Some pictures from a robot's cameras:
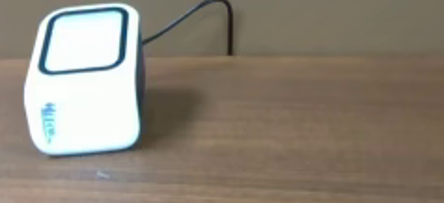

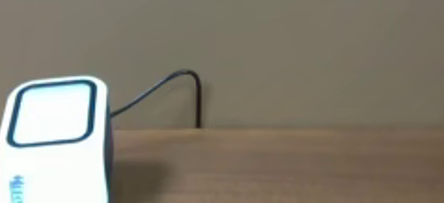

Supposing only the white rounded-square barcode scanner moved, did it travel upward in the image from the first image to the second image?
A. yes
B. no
B. no
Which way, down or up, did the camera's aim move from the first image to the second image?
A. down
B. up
B. up
